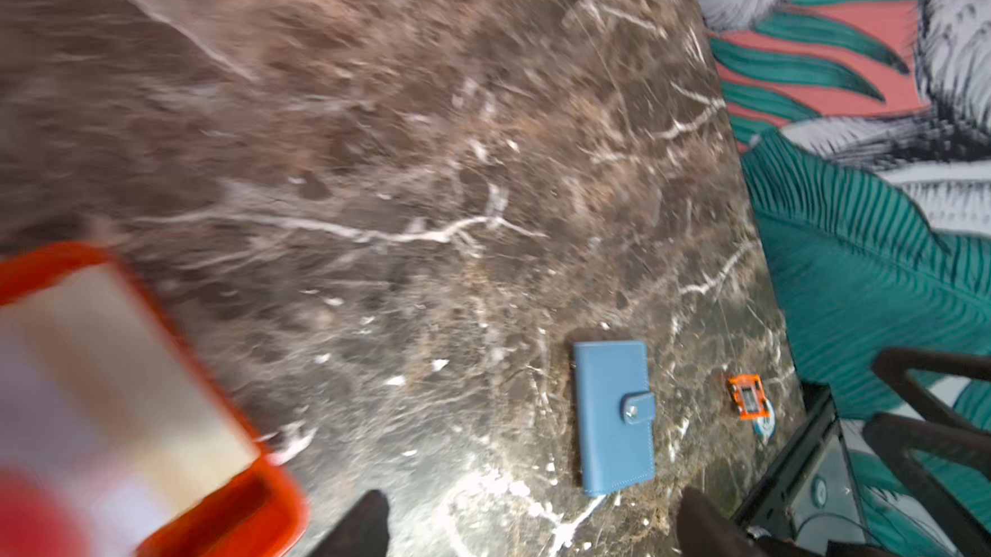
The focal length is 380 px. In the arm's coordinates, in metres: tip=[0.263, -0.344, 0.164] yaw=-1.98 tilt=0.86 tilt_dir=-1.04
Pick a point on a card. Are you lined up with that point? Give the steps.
Card: pixel (87, 404)
Where the gripper would land if lowered vertically: (375, 435)
Error right in the image ~ -0.104 m
Error up in the image ~ 0.023 m
Image right, in the arm's axes = (cos(yaw), sin(yaw)) = (cos(-1.98), sin(-1.98)) = (-0.398, -0.917)
Image up, in the arm's axes = (-sin(yaw), cos(yaw)) = (0.917, -0.398)
Move = error right * image right + error up * image up = -0.104 * (-0.398, -0.917) + 0.023 * (0.917, -0.398) = (0.062, 0.086) m
Target = tip + move = (0.263, -0.344) + (0.062, 0.086) = (0.325, -0.258) m
Length of the move = sqrt(0.062**2 + 0.086**2) = 0.106 m
Lined up (within 0.02 m)? 0.106 >= 0.02, so no
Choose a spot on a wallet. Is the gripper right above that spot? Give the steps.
Wallet: pixel (613, 417)
Where the gripper would land if lowered vertically: (375, 435)
Error right in the image ~ 0.172 m
Error up in the image ~ 0.000 m
Image right, in the arm's axes = (cos(yaw), sin(yaw)) = (cos(-1.98), sin(-1.98)) = (-0.398, -0.917)
Image up, in the arm's axes = (-sin(yaw), cos(yaw)) = (0.917, -0.398)
Move = error right * image right + error up * image up = 0.172 * (-0.398, -0.917) + 0.000 * (0.917, -0.398) = (-0.068, -0.158) m
Target = tip + move = (0.263, -0.344) + (-0.068, -0.158) = (0.195, -0.502) m
Length of the move = sqrt((-0.068)**2 + (-0.158)**2) = 0.172 m
Lined up (within 0.02 m)? 0.172 >= 0.02, so no
